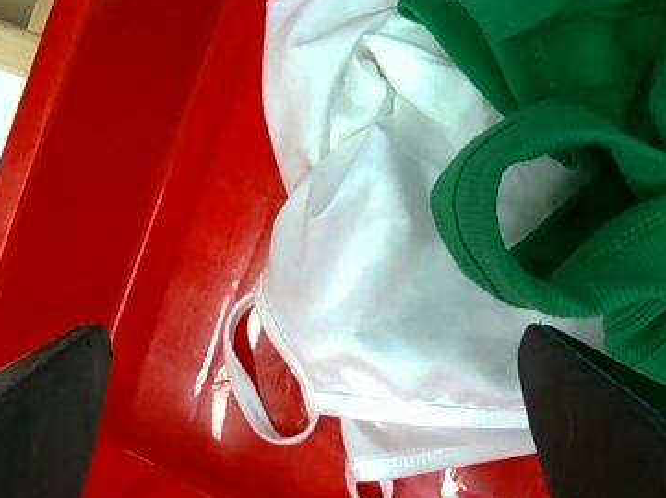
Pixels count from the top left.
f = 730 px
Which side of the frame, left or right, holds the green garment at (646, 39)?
Right
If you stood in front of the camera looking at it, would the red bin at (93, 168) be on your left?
No
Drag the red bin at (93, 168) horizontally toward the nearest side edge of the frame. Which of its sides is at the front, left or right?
Left
